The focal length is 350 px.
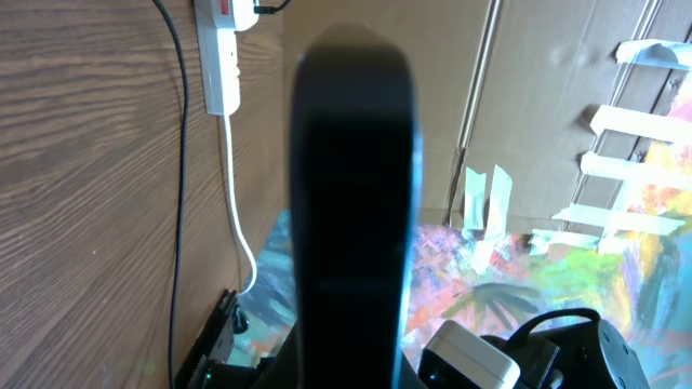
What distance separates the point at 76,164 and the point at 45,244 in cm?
5.7

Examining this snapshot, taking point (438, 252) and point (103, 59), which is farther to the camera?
point (438, 252)

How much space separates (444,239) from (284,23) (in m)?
0.684

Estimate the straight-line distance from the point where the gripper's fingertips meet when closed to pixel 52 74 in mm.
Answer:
249

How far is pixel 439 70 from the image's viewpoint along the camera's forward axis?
2.563 feet

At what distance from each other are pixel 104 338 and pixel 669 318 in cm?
143.4

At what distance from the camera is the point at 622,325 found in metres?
1.082

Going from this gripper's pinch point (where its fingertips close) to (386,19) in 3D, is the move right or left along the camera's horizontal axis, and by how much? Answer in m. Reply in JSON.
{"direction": "right", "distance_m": 0.085}

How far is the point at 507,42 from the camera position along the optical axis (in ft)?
2.444

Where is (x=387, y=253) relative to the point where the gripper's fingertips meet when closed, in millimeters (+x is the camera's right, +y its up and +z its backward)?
(7, 25, 41)

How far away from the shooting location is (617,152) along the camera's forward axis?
2.747ft

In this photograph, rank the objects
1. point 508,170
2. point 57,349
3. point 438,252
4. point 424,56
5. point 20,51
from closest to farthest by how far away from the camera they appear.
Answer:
point 20,51
point 57,349
point 424,56
point 508,170
point 438,252

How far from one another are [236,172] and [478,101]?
567 mm

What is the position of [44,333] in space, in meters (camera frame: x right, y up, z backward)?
(-0.202, -0.093, -0.233)

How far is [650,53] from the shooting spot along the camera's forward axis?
28.78 inches

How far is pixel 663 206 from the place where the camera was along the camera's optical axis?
89.6 cm

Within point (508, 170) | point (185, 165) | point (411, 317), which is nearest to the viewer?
point (185, 165)

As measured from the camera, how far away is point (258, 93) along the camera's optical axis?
0.632 meters

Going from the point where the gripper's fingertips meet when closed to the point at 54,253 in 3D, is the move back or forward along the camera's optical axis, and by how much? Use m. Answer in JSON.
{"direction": "forward", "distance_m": 0.139}

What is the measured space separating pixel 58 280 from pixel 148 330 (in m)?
0.140

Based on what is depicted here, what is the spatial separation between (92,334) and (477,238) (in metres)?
0.900

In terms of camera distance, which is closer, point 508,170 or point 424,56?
point 424,56

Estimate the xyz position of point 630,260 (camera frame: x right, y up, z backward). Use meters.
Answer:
(0.799, -0.186, -0.978)

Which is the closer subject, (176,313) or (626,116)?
(176,313)

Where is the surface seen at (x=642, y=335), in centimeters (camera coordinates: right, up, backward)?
(92.9, -44.2, -109.3)

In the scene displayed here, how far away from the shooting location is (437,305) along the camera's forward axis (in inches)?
43.40

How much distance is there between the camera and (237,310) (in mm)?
570
